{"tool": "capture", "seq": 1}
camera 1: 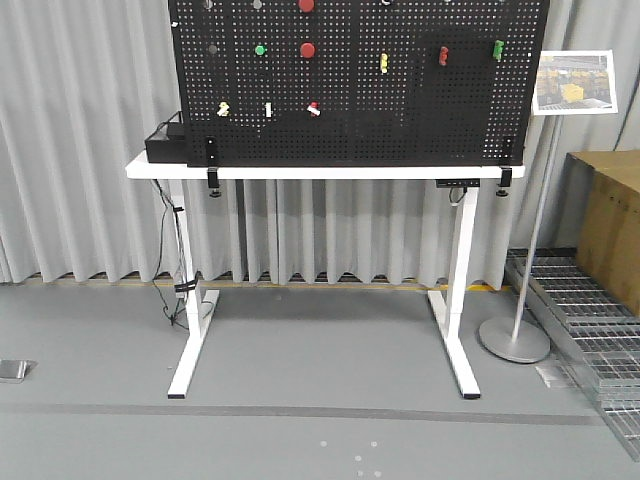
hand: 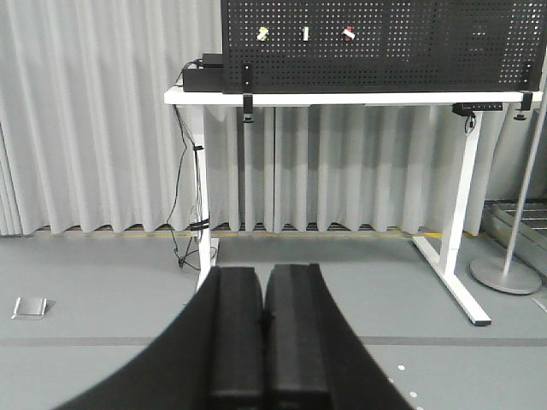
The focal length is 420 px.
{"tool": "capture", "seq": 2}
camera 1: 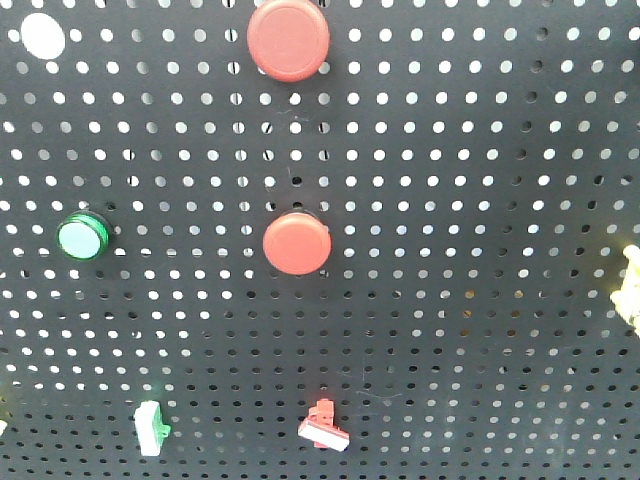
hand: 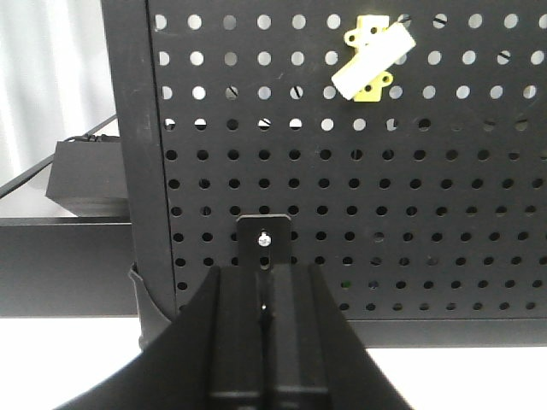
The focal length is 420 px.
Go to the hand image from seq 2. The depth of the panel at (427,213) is 0.23 m.
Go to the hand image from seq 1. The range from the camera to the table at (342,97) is 1.29 m.
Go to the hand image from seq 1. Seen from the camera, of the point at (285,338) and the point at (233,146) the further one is the point at (233,146).
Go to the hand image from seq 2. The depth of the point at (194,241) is 0.23 m.
